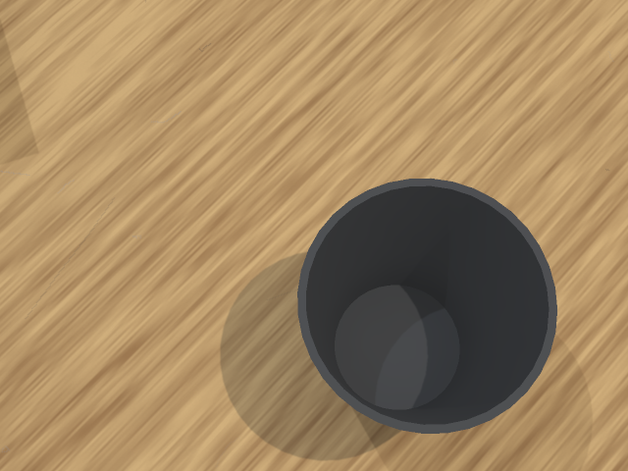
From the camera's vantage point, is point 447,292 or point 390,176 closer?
point 447,292

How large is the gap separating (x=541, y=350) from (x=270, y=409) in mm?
143

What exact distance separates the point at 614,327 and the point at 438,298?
0.08 meters

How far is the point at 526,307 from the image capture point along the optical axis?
32.8 centimetres

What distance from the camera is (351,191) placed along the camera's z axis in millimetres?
430

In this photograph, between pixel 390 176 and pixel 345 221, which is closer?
pixel 345 221

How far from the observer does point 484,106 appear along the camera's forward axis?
0.44 metres

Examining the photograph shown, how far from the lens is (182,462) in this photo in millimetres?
393

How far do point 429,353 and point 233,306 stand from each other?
94 mm

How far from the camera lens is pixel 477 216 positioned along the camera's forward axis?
329 mm

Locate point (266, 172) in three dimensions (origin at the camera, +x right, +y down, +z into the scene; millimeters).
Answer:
(-23, -31, 432)

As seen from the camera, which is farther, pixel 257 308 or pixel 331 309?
pixel 257 308

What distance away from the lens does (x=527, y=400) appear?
1.322 ft

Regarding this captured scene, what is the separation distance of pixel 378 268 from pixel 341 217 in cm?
7.8

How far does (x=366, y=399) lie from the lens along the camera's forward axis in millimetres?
398

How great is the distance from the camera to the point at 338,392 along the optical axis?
0.979ft

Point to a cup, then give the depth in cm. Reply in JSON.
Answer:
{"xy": [427, 305], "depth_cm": 41.0}

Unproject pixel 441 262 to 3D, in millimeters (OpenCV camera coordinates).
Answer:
(54, 12, 377)
